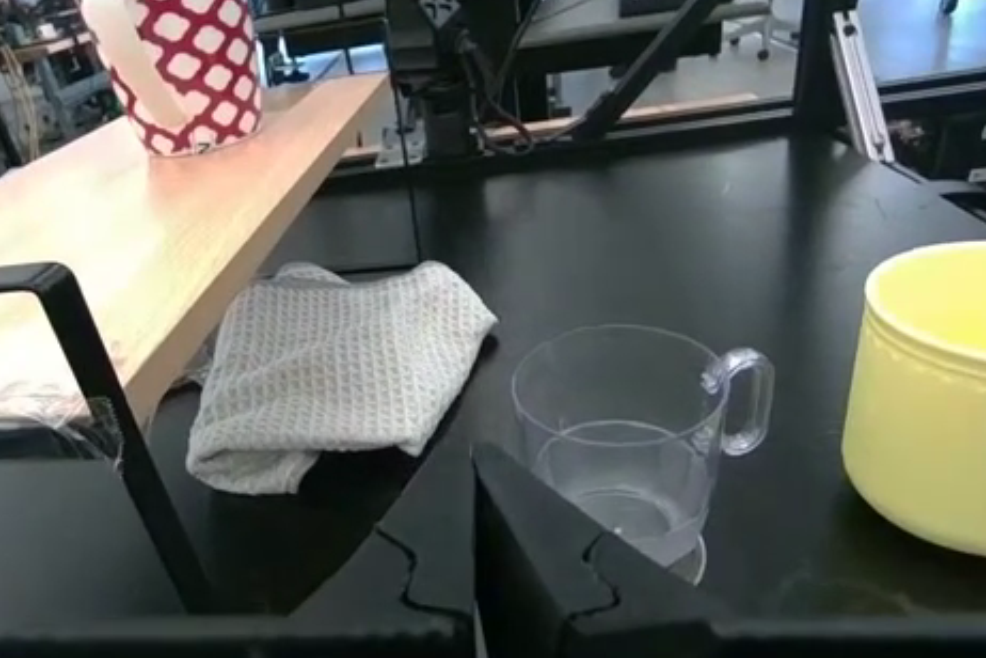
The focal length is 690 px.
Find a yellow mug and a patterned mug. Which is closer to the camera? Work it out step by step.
Yellow mug: pixel (963, 436), depth: about 21.7 cm
Patterned mug: pixel (167, 13), depth: about 31.4 cm
Comparison: 21.7 < 31.4
Closer: yellow mug
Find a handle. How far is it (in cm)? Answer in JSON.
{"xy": [739, 362], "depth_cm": 23.9}
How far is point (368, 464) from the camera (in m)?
0.344
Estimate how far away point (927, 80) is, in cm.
68.4
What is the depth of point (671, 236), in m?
0.510
